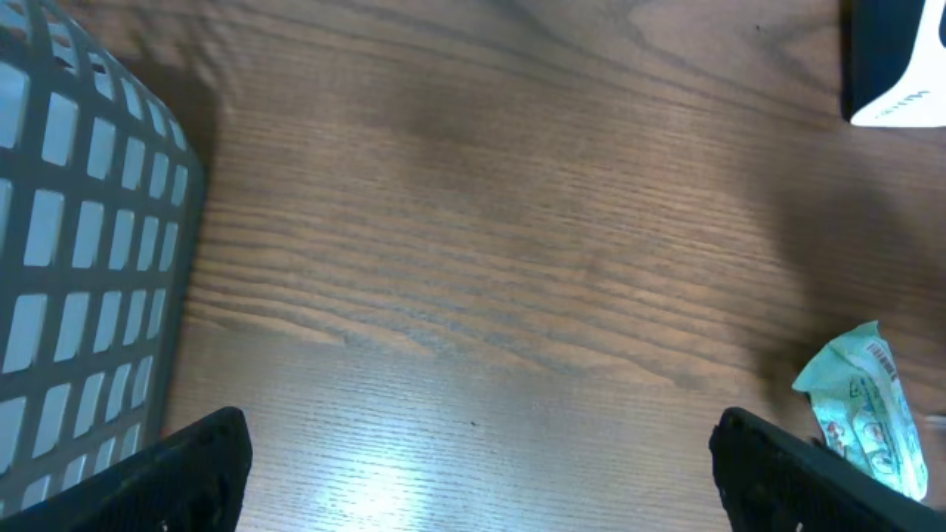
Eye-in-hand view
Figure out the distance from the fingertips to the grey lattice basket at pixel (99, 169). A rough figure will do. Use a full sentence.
The distance separating the grey lattice basket at pixel (99, 169) from the fingertips is 0.19 meters.
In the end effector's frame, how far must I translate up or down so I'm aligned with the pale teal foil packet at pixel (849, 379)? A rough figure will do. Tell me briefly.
The gripper should go 0.12 meters down.
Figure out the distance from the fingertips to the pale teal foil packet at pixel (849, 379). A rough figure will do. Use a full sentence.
The distance separating the pale teal foil packet at pixel (849, 379) from the fingertips is 0.31 meters.
